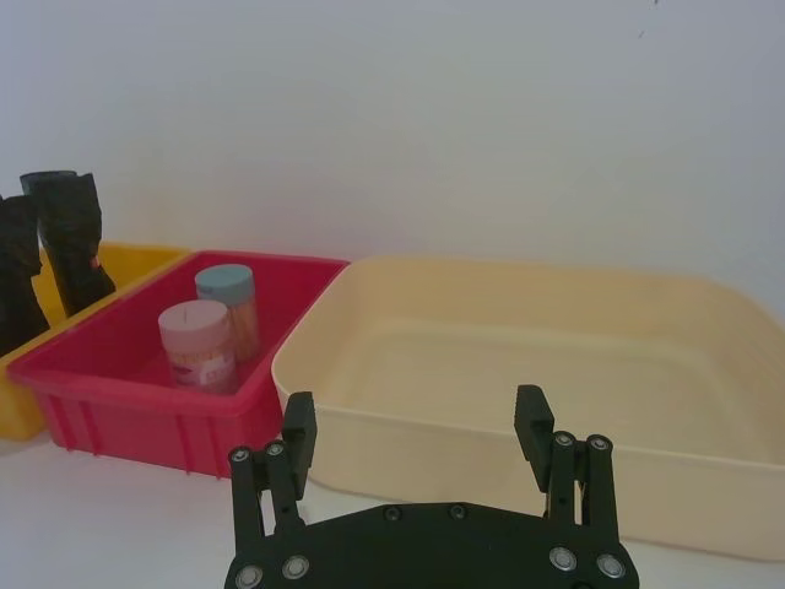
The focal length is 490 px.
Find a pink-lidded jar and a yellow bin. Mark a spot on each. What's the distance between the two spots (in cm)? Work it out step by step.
Pink-lidded jar: pixel (198, 340), depth ≈ 35.0 cm
Yellow bin: pixel (131, 264), depth ≈ 54.2 cm
Gap across the image ≈ 16.7 cm
Depth gap = 54.2 − 35.0 = 19.2 cm
Total distance = √(gap across the image² + depth gap²) = √(16.7² + 19.2²) = 25.4 cm
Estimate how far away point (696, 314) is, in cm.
44.7
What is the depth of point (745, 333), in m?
0.396
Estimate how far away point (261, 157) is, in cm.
53.3
